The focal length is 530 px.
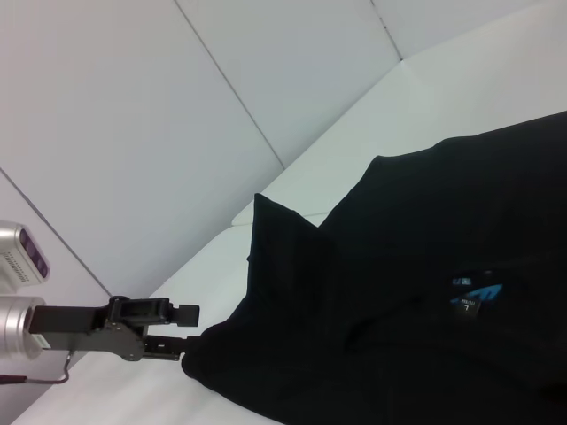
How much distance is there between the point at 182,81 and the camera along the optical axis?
3.028ft

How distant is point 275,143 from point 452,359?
72.9cm

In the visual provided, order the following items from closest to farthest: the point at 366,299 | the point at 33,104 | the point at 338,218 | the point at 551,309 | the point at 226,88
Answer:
the point at 551,309
the point at 366,299
the point at 338,218
the point at 33,104
the point at 226,88

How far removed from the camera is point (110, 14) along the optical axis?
2.814 ft

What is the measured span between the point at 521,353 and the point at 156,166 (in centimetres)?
70.0

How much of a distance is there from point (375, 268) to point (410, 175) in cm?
18.1

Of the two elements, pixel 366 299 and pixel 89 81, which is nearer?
pixel 366 299

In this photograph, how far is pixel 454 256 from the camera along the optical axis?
1.463 ft

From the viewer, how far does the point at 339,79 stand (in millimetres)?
1111

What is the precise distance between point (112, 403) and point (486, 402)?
433 mm

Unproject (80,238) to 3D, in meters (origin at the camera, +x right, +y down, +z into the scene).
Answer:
(-0.321, 0.038, 0.832)

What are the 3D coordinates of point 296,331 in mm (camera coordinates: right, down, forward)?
(7, 106, 483)

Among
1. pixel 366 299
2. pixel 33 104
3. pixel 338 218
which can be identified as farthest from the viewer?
pixel 33 104

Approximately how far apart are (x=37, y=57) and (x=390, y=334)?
0.677m

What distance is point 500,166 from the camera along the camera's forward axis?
20.83 inches

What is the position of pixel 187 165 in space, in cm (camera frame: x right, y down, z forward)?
(-17.5, -8.4, 92.7)

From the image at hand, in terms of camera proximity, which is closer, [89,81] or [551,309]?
[551,309]

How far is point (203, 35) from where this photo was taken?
37.17 inches

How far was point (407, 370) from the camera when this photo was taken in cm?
35.9

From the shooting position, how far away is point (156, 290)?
897 millimetres

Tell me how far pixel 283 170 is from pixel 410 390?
0.725m

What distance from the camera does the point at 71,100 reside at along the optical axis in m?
0.825

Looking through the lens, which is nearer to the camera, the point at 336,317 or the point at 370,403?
the point at 370,403
